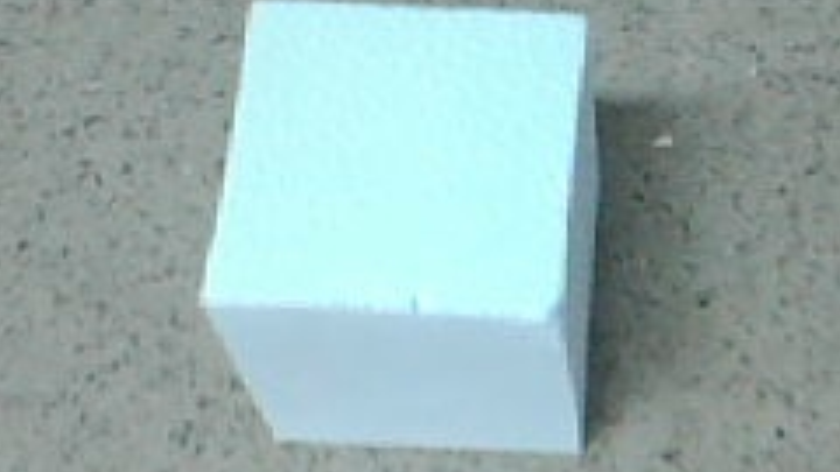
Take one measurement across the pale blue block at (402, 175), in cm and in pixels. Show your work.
Real span ≈ 8.2 cm
Opposite edges: (389, 445), (411, 8)
Span in the image = √((411 - 389)² + (445 - 8)²) = 438 px
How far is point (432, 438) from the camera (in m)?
0.33
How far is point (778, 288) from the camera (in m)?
0.34
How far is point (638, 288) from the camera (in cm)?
34.6
